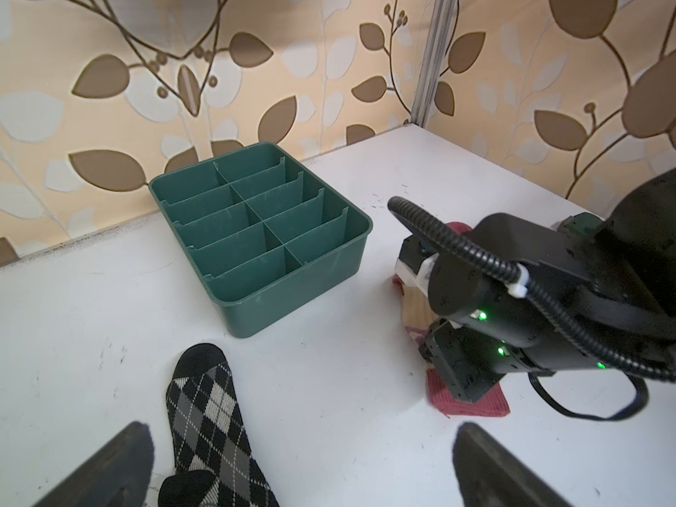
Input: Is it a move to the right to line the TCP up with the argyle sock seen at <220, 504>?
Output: No.
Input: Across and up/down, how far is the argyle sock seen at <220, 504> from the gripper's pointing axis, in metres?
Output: Left 0.075 m, then down 0.219 m.
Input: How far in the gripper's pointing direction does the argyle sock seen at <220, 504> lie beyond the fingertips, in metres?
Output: 0.099 m.
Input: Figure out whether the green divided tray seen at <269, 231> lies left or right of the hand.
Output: Left.
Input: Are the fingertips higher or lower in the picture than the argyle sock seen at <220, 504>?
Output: Higher.
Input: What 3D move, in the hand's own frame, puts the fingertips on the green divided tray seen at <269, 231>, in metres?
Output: Left 0.046 m, then down 0.071 m, then forward 0.356 m.
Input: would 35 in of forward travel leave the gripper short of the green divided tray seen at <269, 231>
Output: No.
